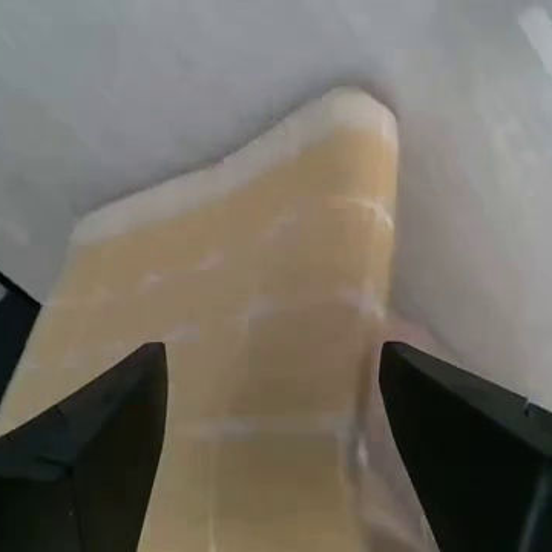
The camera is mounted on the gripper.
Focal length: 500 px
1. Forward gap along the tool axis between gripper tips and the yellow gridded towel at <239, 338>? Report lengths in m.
0.045 metres.
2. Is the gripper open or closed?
The gripper is open, with a wide gap between its two fingers.
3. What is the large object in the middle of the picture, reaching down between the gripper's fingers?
A yellowish cloth with pale grid lines
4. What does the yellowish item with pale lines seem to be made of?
It seems to be made of soft fabric.
